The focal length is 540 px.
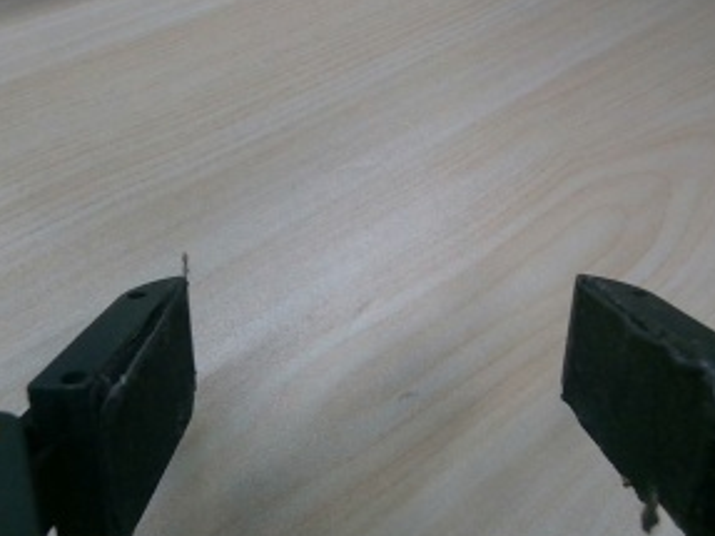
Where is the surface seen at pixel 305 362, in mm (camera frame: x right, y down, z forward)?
(-12, 21, 122)

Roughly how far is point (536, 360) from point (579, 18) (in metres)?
0.139

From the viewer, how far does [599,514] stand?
0.384 ft

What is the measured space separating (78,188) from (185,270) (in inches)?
1.41

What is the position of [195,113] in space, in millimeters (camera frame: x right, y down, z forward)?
(-45, -43, 150)

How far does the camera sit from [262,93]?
158mm

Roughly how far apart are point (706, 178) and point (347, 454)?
0.469 ft

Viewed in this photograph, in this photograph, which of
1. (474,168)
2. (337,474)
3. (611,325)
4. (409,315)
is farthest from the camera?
(474,168)

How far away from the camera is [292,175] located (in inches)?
5.72

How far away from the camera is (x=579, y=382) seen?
9.2 cm

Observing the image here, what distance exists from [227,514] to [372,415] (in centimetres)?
3.6

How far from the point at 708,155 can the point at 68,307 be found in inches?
7.59

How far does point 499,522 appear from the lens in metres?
0.113

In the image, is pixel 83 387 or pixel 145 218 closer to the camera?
pixel 83 387

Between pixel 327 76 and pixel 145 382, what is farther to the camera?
pixel 327 76

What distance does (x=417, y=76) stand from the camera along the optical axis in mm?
172

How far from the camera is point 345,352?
0.408 ft

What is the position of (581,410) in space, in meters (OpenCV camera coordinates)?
(0.038, 0.024, 0.092)

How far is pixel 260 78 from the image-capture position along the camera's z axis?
160mm

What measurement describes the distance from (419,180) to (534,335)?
0.052 m

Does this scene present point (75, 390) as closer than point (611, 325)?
Yes

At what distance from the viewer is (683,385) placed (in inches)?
2.69

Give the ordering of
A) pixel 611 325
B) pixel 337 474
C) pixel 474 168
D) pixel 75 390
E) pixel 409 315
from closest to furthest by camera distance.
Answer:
pixel 75 390 < pixel 611 325 < pixel 337 474 < pixel 409 315 < pixel 474 168
